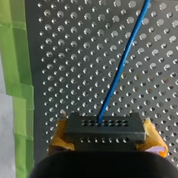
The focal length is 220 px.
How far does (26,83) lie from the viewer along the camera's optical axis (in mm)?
387

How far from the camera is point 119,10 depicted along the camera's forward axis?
0.993 feet

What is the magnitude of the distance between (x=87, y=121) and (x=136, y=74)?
0.737 ft

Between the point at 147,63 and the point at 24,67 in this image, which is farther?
the point at 24,67

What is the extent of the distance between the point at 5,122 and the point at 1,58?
0.128 meters

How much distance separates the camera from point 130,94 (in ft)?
1.146

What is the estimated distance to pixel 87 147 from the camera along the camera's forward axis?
11.7cm

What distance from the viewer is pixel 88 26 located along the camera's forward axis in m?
0.322

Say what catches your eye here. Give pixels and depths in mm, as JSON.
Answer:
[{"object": "connector", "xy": [105, 126], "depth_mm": 118}]

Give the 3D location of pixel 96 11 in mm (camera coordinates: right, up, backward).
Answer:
(10, 107, -312)

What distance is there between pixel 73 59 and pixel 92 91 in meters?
0.059

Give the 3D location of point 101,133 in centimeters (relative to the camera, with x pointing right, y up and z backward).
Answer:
(0.6, -2.3, -11.3)

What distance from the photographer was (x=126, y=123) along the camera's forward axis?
0.119 m

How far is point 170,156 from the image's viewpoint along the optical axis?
37.3 centimetres

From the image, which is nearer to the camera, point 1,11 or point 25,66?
point 1,11

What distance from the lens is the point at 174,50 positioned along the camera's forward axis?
0.305 m

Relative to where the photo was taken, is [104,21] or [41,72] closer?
[104,21]

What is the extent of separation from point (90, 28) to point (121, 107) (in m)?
0.133
